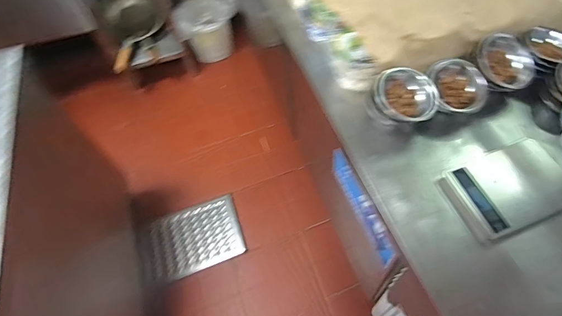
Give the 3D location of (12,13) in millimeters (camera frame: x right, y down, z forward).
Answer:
(-1135, -619, 1593)

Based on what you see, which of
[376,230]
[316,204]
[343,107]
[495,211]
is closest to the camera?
[495,211]

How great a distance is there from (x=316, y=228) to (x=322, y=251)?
0.097m

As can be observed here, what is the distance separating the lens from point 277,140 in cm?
172.5

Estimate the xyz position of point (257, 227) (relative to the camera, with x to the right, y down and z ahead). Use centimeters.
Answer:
(-9.7, 31.8, 155.8)

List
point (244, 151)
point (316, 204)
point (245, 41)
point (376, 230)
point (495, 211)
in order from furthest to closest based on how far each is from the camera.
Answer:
point (245, 41) → point (244, 151) → point (316, 204) → point (376, 230) → point (495, 211)

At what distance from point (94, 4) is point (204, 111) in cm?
68.2

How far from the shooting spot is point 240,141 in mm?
1749

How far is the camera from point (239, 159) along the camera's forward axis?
5.708 feet

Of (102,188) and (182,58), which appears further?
(182,58)

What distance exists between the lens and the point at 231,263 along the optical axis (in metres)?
1.416

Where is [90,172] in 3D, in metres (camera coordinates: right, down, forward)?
(-0.704, 0.054, 1.362)

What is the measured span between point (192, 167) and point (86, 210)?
19.46 inches

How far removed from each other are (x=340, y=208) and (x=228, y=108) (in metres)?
0.828

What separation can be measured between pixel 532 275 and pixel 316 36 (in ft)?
2.228

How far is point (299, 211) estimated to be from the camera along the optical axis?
154.5 centimetres

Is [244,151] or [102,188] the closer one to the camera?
[102,188]

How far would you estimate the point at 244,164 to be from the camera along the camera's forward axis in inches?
68.53

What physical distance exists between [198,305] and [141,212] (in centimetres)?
46.2

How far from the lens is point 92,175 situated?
1.366m

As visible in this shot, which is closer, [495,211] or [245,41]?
[495,211]

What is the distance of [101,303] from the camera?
1269mm

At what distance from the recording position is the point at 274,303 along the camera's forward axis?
4.370ft
